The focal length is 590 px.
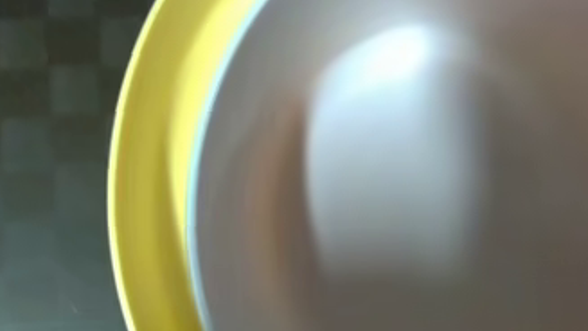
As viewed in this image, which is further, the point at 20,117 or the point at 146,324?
the point at 20,117

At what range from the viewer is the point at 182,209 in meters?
0.127

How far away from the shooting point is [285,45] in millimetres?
127

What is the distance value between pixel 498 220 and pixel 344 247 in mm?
38

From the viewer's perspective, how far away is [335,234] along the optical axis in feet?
0.441

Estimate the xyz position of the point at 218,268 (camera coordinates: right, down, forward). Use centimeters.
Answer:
(-1.6, 2.2, 12.1)

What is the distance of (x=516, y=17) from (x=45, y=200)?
119 millimetres

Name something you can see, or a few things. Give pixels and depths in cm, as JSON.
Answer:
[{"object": "yellow plate", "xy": [155, 222], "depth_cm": 12.3}]

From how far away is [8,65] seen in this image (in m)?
0.142

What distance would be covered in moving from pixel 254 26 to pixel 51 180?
0.205 feet

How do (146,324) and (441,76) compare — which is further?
(441,76)

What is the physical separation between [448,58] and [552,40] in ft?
0.079

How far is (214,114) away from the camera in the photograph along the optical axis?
120mm

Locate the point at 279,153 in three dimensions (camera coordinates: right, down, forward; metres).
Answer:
(-0.003, -0.002, 0.132)

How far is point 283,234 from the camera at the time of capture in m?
0.131

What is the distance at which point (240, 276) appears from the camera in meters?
0.124

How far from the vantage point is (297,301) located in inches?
5.08
